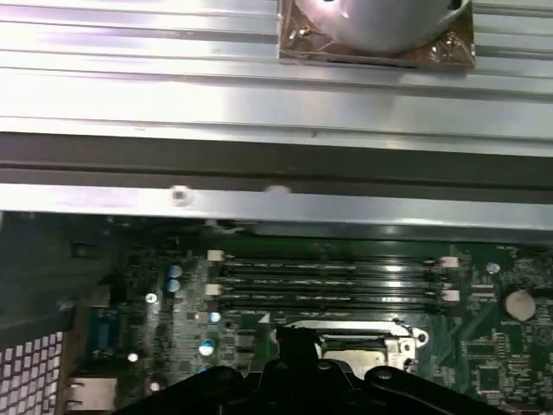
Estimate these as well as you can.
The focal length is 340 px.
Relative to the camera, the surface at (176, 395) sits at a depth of 0.092 m.
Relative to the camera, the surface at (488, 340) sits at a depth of 0.230 m.
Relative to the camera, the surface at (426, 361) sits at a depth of 0.225 m.
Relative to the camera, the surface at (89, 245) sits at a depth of 0.151 m.
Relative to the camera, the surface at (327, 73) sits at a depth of 0.272 m.
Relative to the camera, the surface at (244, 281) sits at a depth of 0.226 m.
